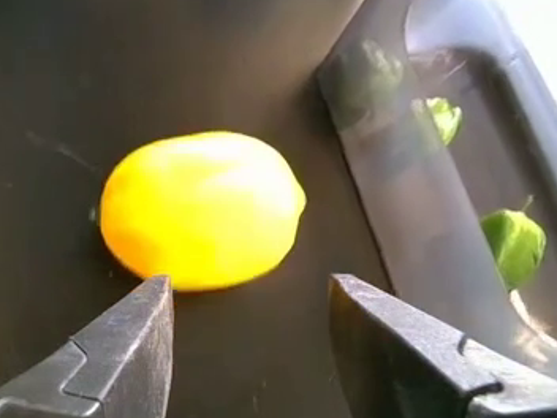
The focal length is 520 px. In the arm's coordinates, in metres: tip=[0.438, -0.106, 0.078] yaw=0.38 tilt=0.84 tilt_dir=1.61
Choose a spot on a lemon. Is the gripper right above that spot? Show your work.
Lemon: pixel (204, 193)
Spot straight below the gripper: (158, 353)
Error right in the image ~ 0.001 m
Error up in the image ~ 0.041 m
Image right, in the arm's axes = (cos(yaw), sin(yaw)) = (cos(0.38), sin(0.38)) = (0.929, 0.371)
Image up, in the arm's axes = (-sin(yaw), cos(yaw)) = (-0.371, 0.929)
Move = error right * image right + error up * image up = 0.001 * (0.929, 0.371) + 0.041 * (-0.371, 0.929) = (-0.014, 0.038) m
Goal = tip + move = (0.438, -0.106) + (-0.014, 0.038) = (0.424, -0.068) m
Length of the move = sqrt((-0.014)**2 + 0.038**2) = 0.040 m
Lined up (within 0.02 m)? 0.040 >= 0.02, so no
